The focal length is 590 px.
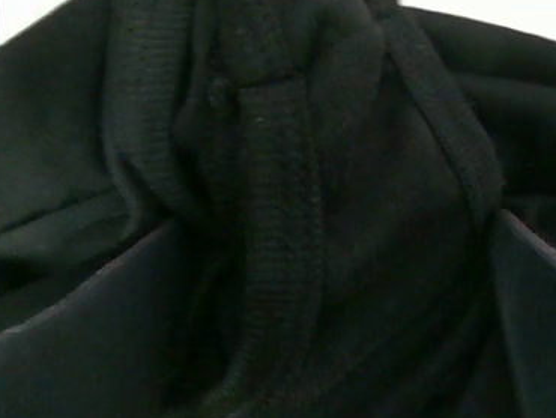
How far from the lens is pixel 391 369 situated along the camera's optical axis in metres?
0.13

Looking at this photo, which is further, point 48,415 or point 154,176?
point 154,176

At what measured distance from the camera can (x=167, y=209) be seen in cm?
12.9

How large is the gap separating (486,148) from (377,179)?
0.088 feet

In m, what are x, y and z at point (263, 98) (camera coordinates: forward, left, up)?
(0.113, 0.003, 0.021)

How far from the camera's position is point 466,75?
13.4cm

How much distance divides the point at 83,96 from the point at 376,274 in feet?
0.25

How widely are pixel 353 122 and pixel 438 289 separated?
0.04 metres

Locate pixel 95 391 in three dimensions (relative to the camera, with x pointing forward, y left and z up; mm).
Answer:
(95, 27, -28)

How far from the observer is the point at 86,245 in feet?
0.47

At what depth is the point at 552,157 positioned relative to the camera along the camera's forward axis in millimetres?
130

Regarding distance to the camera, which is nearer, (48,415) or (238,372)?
(48,415)

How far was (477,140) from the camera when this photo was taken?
125 millimetres

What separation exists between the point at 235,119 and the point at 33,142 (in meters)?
0.05

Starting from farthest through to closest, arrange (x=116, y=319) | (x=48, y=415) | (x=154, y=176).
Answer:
(x=154, y=176), (x=116, y=319), (x=48, y=415)

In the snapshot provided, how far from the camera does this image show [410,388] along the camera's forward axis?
0.13 metres

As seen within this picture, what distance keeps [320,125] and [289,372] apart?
4.9 cm

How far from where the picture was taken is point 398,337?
0.417ft

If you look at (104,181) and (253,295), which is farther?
(104,181)

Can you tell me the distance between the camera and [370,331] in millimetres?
124

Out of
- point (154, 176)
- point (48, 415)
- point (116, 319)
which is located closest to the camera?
point (48, 415)

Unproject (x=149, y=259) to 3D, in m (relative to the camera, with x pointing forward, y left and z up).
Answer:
(0.118, 0.024, -0.009)
